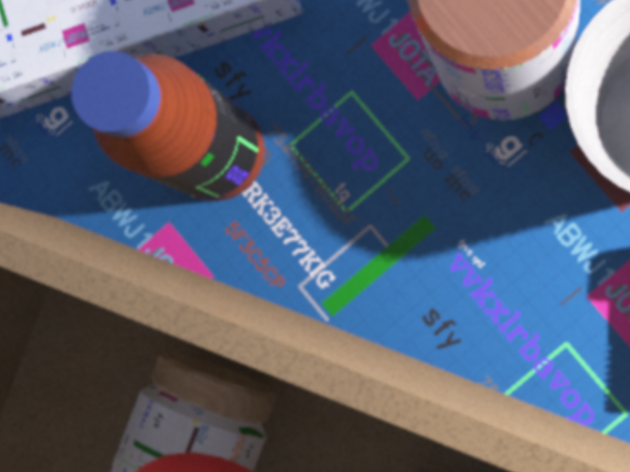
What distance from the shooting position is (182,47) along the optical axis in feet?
2.12

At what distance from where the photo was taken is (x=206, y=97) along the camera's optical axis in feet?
1.79

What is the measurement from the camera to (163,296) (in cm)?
42.1

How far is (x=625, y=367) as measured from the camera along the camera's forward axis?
607mm

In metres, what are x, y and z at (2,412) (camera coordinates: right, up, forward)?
(-0.152, -0.086, 0.657)

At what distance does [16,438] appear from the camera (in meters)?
0.65

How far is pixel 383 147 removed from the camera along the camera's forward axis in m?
0.64

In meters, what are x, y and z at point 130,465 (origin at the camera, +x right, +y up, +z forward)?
(-0.081, -0.101, 0.585)

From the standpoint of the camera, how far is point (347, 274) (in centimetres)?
63.4

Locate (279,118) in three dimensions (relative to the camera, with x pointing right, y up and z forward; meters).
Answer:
(-0.017, 0.056, 0.647)

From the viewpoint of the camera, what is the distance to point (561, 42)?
521mm

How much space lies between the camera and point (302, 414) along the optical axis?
630 millimetres
